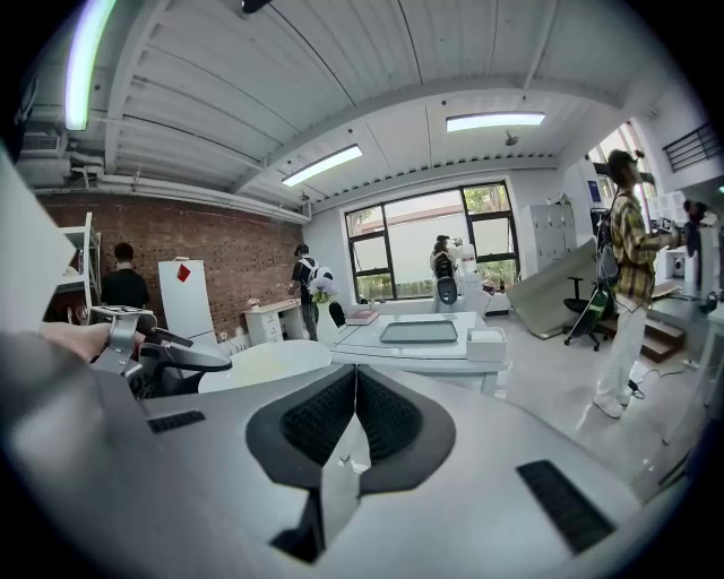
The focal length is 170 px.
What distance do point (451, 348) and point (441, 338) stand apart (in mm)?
99

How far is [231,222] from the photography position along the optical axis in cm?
254.7

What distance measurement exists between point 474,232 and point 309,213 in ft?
12.272

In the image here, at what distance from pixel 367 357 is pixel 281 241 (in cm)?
371.0

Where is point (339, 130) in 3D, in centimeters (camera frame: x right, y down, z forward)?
(-21.5, -174.9, 154.1)

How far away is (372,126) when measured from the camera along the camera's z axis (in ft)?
5.509

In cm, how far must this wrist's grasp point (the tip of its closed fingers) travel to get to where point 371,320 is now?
99.4

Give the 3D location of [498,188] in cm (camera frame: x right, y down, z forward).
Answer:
(284.1, -196.0, 262.3)

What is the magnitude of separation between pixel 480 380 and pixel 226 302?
10.671 ft

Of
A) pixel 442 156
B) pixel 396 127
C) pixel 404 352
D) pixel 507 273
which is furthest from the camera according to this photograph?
pixel 507 273

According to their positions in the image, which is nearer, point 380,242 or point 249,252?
point 249,252

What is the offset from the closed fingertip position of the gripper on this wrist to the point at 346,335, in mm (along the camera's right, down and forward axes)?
(-60, 226, 799)

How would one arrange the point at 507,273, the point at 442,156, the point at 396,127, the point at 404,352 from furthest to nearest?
the point at 507,273, the point at 442,156, the point at 396,127, the point at 404,352

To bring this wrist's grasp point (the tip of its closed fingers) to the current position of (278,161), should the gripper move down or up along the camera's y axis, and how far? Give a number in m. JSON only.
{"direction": "up", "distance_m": 1.699}

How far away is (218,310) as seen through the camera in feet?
7.443

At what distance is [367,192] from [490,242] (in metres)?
2.759

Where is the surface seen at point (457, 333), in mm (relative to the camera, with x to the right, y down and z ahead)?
(453, 224, 703)

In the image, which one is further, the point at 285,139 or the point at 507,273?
the point at 507,273

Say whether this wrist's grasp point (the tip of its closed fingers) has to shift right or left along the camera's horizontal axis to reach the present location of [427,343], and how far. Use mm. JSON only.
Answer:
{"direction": "right", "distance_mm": 292}

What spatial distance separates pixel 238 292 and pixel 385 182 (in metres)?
3.525

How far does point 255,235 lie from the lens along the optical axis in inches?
118.40

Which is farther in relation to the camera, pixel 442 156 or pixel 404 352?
pixel 442 156

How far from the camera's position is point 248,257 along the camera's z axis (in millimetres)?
2856

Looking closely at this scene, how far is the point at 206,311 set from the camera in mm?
1661

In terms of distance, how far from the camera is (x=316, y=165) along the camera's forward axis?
6.307 feet

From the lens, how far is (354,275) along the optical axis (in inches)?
163.13

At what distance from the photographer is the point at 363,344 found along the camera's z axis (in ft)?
2.507
